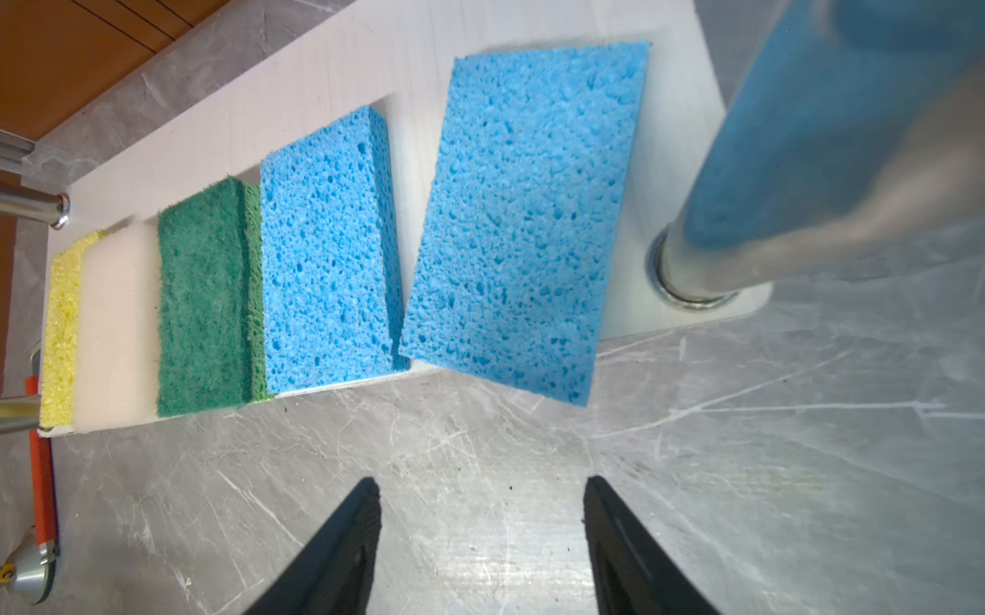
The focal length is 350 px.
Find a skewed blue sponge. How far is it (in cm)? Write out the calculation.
Position in the image: (511, 274)
Edge pixels: (492, 380), (551, 50)
Size in the image = √((551 - 492)² + (380 - 50)²) = 335 px
True size ≈ 12.6 cm
Distance = focal length × true size / size in the image = 350 × 12.6 / 335 = 13.2 cm
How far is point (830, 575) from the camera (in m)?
0.15
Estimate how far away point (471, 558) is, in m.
0.21
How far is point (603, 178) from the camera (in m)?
0.13
